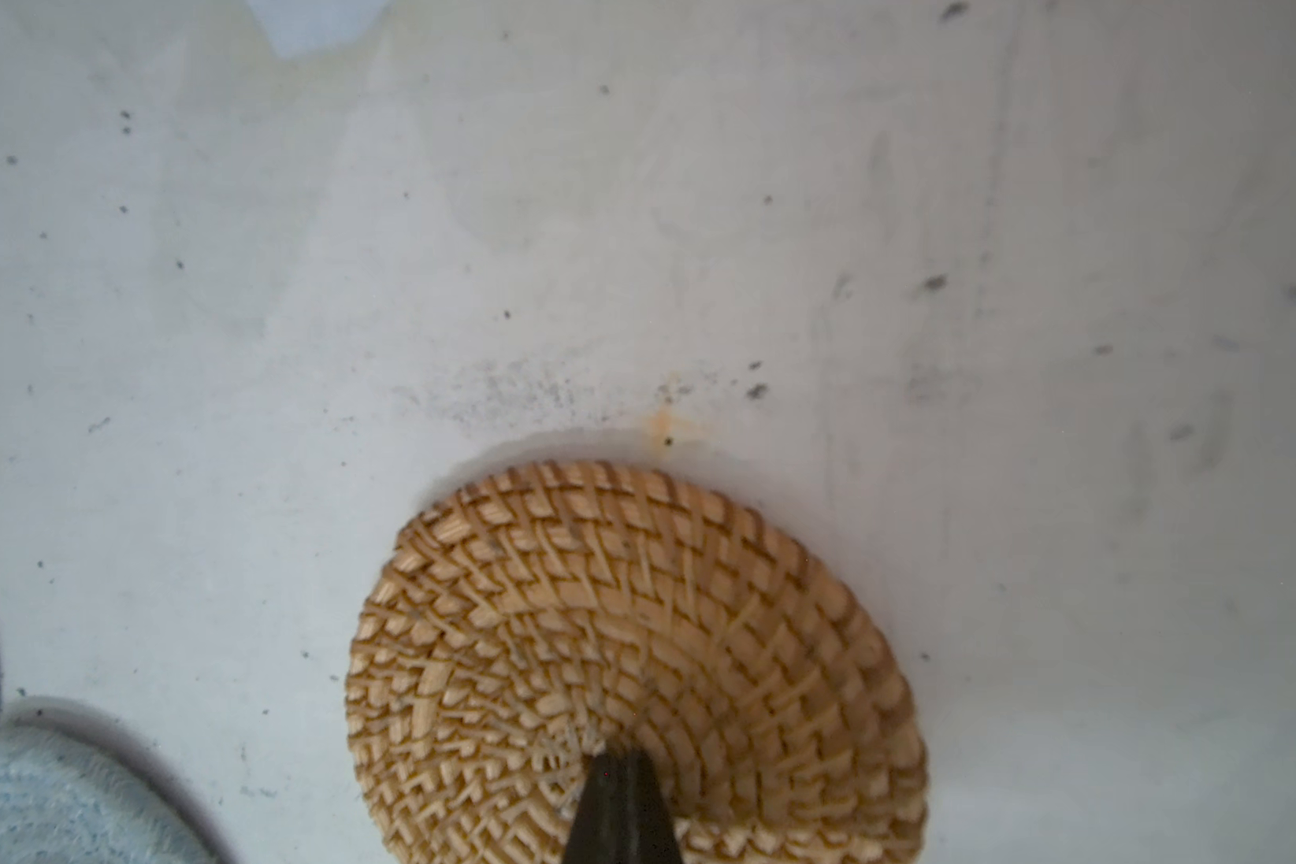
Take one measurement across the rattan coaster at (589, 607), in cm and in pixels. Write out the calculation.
Actual size ≈ 10.3 cm
Opposite edges: (347, 693), (909, 693)
Size in pixels = 909 − 347 = 562 px
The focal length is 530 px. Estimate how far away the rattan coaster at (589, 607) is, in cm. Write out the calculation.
Depth = focal length × actual size ÷ size in pixels = 530 × 10.3 ÷ 562 = 9.7 cm
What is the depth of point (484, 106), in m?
0.083
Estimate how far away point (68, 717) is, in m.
0.135
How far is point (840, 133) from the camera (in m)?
0.073
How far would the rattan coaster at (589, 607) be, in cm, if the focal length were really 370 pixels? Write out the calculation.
Depth = focal length × actual size ÷ size in pixels = 370 × 10.3 ÷ 562 = 6.8 cm
